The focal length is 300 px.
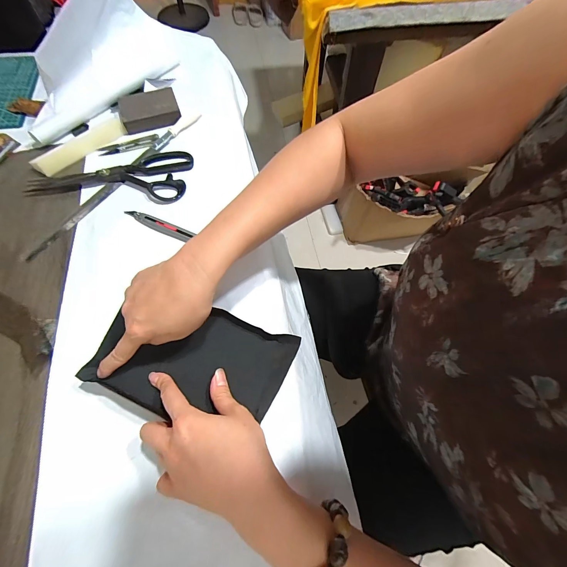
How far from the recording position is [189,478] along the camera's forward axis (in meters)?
0.241

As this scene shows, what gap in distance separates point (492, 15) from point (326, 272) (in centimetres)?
80.0

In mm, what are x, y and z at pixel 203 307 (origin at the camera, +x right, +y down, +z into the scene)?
(-77, 23, 284)

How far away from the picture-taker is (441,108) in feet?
0.770

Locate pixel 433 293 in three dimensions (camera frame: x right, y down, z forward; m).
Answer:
(0.122, 0.008, 0.241)

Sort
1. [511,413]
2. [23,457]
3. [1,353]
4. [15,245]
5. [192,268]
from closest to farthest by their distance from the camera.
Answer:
1. [511,413]
2. [192,268]
3. [23,457]
4. [1,353]
5. [15,245]

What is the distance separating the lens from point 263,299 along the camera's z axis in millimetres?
404

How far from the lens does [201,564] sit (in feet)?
0.923

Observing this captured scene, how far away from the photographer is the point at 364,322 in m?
0.497

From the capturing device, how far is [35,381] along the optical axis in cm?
34.5

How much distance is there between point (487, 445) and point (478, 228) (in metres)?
0.147

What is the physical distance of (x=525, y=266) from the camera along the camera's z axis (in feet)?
0.585

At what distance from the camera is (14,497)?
0.299m

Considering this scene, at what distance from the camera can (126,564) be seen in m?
0.279

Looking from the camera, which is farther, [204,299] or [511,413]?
[204,299]

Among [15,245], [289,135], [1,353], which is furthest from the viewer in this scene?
[289,135]

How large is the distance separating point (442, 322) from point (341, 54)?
133.3 centimetres

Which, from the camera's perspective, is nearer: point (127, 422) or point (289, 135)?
point (127, 422)

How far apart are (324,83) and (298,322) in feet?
4.156

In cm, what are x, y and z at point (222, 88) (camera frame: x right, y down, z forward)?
(-12.6, -40.0, 60.7)

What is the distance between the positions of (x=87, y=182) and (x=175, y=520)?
1.563 feet

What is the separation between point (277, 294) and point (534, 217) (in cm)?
28.9

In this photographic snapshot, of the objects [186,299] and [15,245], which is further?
[15,245]
